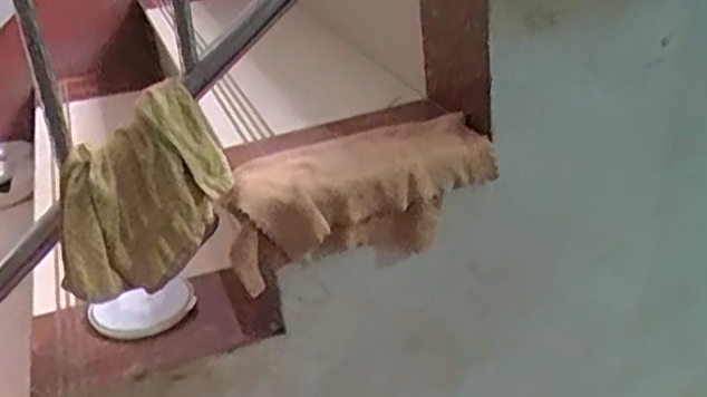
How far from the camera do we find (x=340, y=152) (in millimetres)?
755

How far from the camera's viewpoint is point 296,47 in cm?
131.5

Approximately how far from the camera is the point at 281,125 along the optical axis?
900 mm

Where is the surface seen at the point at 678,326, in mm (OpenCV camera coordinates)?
(637, 250, 1379)

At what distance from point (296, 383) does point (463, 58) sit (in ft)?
1.379

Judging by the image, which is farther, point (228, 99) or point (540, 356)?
point (540, 356)

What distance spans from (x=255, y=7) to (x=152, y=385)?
1.365ft

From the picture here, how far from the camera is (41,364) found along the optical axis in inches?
29.87

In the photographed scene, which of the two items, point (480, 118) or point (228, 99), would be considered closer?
point (480, 118)

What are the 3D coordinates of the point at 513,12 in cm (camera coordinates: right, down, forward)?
(11.7, -13.5, 51.3)

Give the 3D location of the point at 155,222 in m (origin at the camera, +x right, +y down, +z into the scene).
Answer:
(-0.191, 0.023, 0.681)

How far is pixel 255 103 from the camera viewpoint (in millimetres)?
899

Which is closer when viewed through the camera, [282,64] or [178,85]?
[178,85]

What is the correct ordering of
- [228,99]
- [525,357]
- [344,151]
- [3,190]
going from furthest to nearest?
[3,190]
[525,357]
[228,99]
[344,151]

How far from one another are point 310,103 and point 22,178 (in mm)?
552

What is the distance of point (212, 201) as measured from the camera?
27.81 inches

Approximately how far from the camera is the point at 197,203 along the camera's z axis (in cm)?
68.7

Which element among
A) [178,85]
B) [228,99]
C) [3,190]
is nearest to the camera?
[178,85]

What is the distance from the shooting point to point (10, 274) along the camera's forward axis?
680 mm

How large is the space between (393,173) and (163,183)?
22.9 centimetres

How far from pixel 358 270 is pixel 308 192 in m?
0.118

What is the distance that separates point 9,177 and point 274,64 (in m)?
0.541

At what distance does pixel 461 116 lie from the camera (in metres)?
0.778
